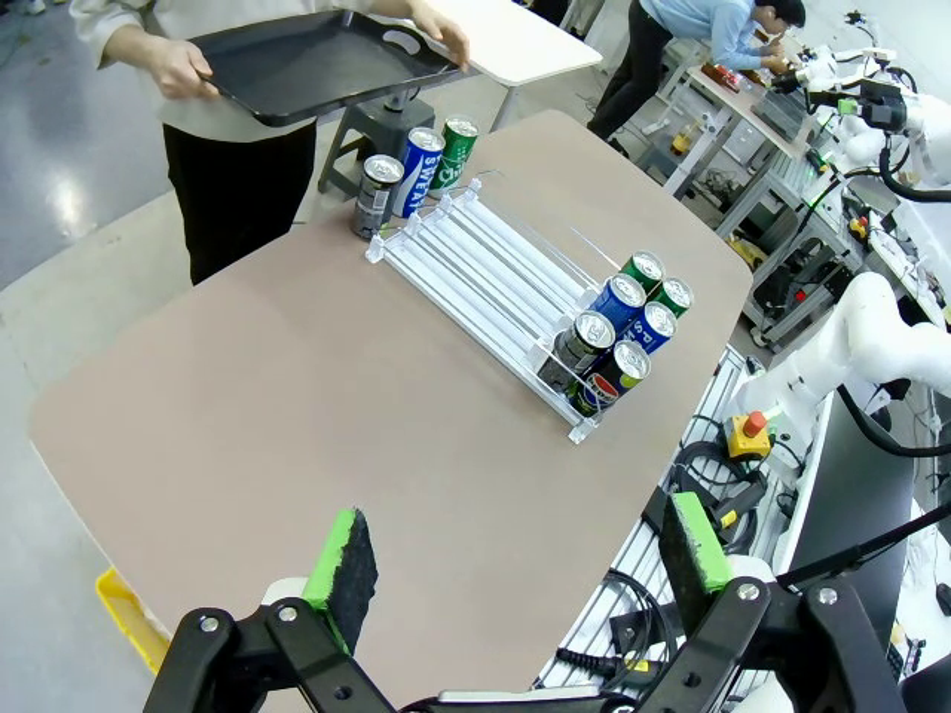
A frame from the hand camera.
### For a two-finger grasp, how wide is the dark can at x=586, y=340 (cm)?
About 5.2 centimeters across.

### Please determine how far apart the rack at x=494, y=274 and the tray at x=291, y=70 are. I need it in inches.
About 16.4 inches apart.

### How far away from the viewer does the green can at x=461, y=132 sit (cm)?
That's 72.6 centimeters.

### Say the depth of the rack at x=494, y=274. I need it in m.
I'd say 0.770 meters.

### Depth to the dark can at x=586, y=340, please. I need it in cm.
Maybe 60.1 centimeters.

